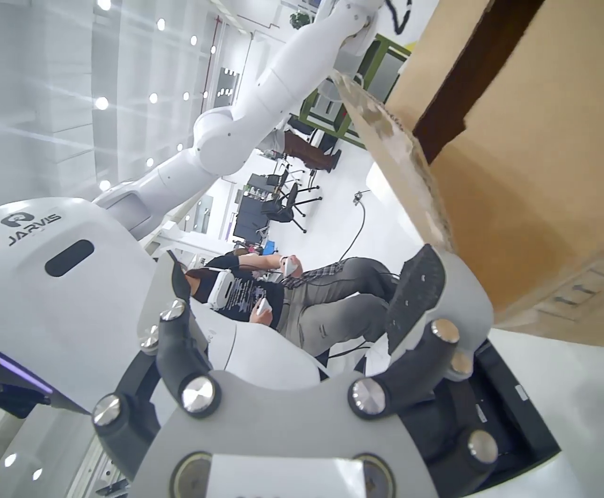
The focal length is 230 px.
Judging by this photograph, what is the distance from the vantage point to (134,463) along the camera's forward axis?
0.053 metres

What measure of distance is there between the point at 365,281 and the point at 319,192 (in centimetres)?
276.8

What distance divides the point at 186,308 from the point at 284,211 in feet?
11.335

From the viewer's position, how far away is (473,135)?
141 millimetres

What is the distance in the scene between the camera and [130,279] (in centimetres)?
32.9

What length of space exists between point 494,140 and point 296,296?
0.934 meters

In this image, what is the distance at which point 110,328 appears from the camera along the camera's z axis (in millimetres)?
282

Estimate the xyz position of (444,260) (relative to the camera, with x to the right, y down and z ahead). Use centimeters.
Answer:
(5.4, 0.7, 8.0)

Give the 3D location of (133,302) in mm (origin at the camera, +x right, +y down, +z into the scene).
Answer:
(-233, 88, 316)

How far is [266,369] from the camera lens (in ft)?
1.209

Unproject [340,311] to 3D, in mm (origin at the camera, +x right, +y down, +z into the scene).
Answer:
(165, 261, 833)

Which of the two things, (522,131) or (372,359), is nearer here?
(522,131)

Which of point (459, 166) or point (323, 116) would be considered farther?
point (323, 116)

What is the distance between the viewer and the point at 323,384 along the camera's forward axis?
61 mm

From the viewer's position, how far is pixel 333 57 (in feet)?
1.188

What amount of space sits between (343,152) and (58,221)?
3144 millimetres

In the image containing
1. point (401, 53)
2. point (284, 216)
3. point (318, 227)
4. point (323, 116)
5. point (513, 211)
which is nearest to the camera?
point (513, 211)

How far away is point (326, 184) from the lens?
3.276 meters

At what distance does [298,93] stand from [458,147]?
0.326 m

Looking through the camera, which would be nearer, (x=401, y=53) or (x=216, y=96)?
(x=401, y=53)

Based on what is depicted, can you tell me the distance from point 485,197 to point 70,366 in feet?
1.446

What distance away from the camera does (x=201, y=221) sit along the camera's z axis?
6.399 metres

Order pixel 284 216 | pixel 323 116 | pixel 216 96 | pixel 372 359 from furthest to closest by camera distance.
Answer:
pixel 216 96
pixel 284 216
pixel 323 116
pixel 372 359
